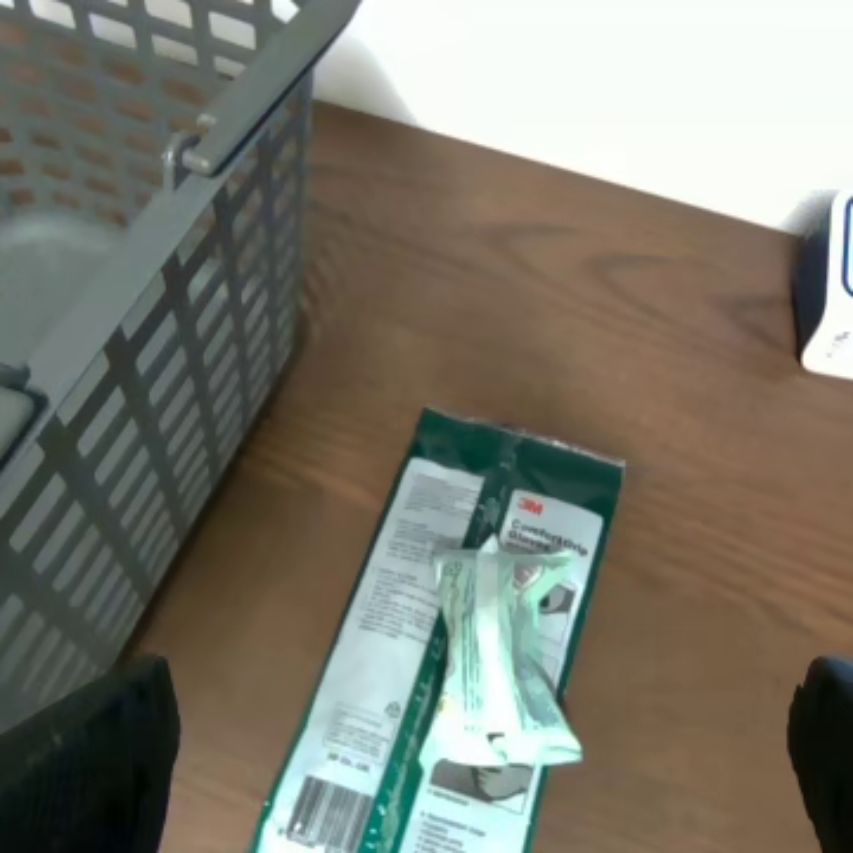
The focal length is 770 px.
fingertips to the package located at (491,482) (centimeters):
40
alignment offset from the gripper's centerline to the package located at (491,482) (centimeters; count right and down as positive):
1, 18
